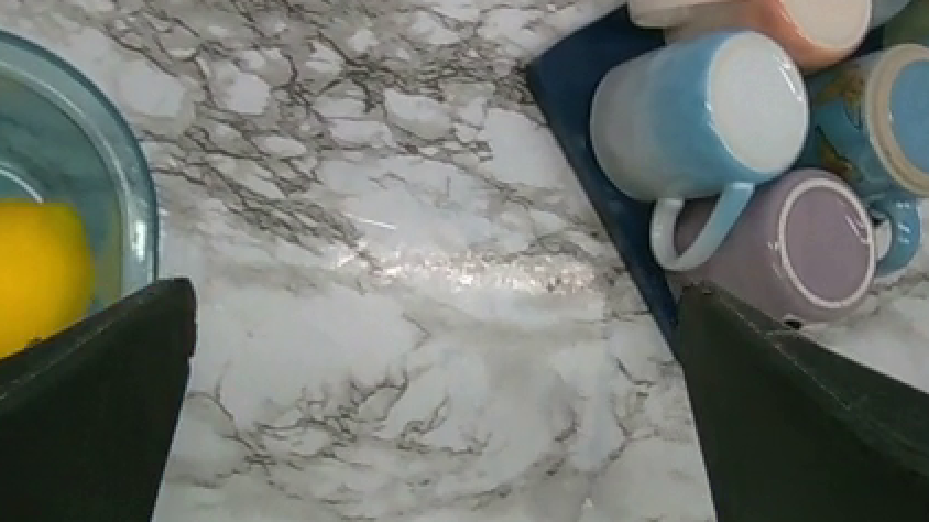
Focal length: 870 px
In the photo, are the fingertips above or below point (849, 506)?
above
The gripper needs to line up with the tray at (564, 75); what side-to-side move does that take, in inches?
right 2.4
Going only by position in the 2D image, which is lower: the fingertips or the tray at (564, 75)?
the fingertips
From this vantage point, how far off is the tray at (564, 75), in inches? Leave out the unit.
19.8
